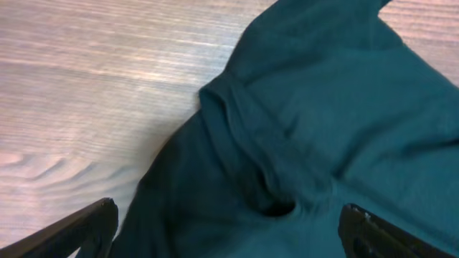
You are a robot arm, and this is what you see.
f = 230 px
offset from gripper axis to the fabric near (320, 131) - Right by 9.8cm / down by 4.0cm.
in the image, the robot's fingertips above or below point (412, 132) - Below.
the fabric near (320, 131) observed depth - 25.0cm.
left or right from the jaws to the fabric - Right.
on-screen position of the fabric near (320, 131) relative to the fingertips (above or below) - Above.
